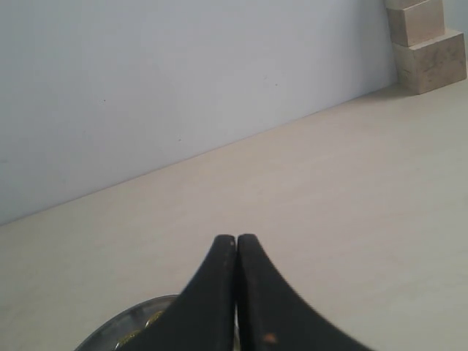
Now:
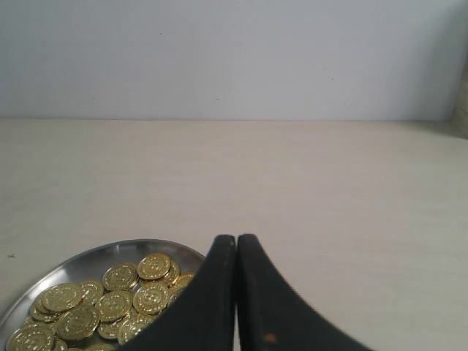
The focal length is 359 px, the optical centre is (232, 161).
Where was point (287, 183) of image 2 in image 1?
[264, 197]
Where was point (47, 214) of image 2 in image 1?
[45, 312]
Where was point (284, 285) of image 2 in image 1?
on the gripper
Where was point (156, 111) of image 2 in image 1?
[126, 172]
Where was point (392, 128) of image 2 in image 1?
[348, 109]
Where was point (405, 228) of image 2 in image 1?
[384, 201]
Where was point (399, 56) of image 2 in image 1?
[327, 43]
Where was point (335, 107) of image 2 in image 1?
[289, 109]
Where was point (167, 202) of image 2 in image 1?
[156, 257]
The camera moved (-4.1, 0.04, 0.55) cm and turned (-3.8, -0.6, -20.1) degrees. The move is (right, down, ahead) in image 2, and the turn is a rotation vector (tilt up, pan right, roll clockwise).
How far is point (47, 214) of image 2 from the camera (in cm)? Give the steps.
In image 1: (45, 312)
Lens distortion: small
Corrected for the turn = (45, 312) rotated by (3.8, 0.6, 20.1) degrees = (18, 214)
Shift in x = 18 - 47 = -29 px
Pixels from centre = 18 - 232 = -214 px
Depth = (focal length × move right - pixels from centre × move ahead) / shift = (359 × (-4.1) - (-214) × 0.55) / (-29) = (-1471.9 - (-117.7)) / (-29) = -1354.2 / (-29) = 46.7 cm
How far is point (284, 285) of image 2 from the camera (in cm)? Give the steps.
In image 1: it moves with the camera, so can't triangulate
Depth ≈ 8.5 cm
